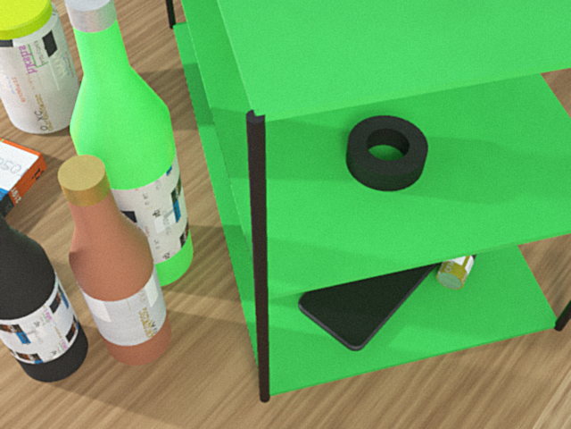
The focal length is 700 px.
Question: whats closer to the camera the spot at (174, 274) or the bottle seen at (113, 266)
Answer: The bottle seen at (113, 266) is closest.

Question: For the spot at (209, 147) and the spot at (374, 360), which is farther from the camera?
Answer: Farther: the spot at (209, 147)

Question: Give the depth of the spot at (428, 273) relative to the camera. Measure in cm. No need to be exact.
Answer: I'd estimate 67 cm.

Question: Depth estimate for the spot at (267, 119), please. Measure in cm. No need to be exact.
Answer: The depth is 33 cm.

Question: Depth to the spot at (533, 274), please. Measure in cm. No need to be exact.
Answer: Roughly 68 cm from the viewpoint.

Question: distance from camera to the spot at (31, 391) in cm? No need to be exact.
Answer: 60 cm from the camera.

